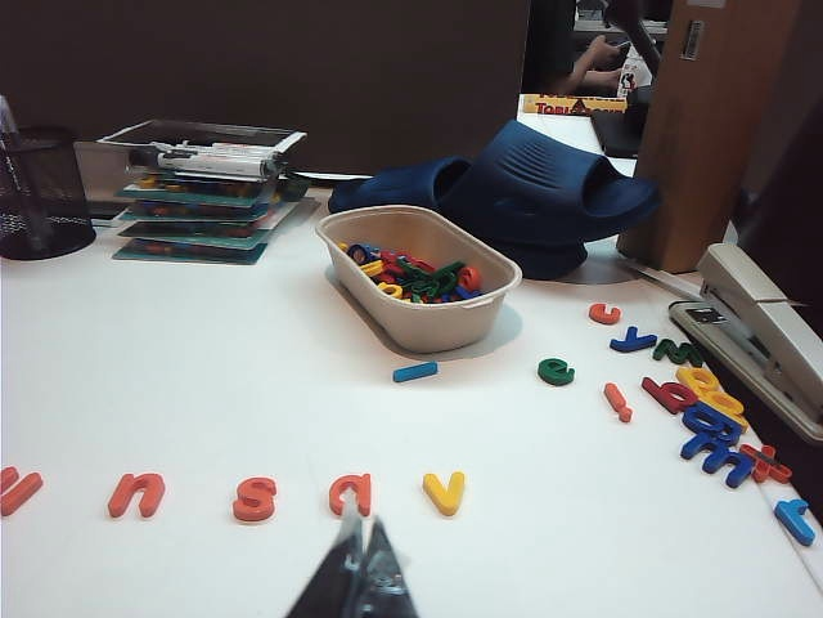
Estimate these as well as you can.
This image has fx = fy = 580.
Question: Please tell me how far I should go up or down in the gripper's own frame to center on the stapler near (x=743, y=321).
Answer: 13.6 cm down

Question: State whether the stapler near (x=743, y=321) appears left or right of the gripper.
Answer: right

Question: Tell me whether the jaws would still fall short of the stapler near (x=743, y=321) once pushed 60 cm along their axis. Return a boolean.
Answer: false

